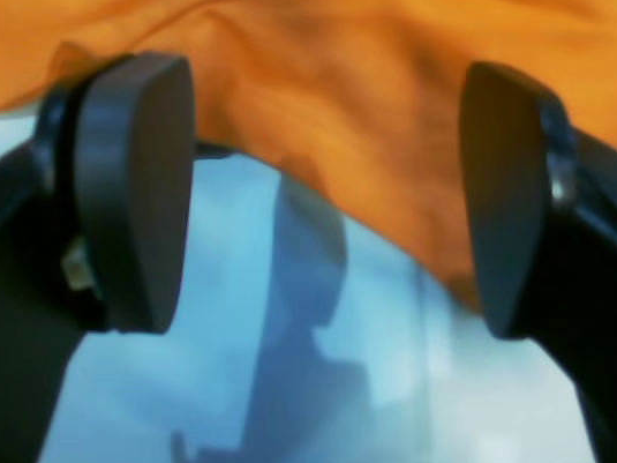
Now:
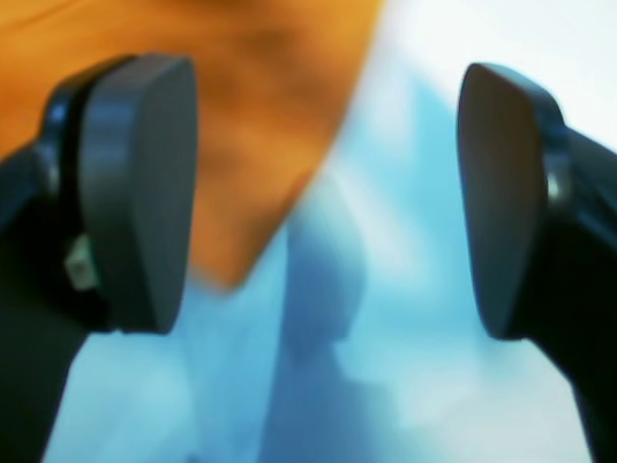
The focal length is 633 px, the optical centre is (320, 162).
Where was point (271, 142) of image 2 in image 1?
hidden
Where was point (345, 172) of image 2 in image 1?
out of view
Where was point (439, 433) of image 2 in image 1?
out of view
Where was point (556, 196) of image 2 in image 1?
on the gripper
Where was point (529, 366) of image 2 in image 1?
out of view
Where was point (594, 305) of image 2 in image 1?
on the gripper
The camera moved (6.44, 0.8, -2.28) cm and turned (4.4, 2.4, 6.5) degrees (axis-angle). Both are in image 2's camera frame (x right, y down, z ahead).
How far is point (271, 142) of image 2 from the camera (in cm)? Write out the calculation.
Same point in image 1: hidden, so can't triangulate
Estimated depth ≈ 19.1 cm
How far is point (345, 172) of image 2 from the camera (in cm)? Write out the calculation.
Same point in image 1: out of view, so can't triangulate
Estimated depth ≈ 18.9 cm
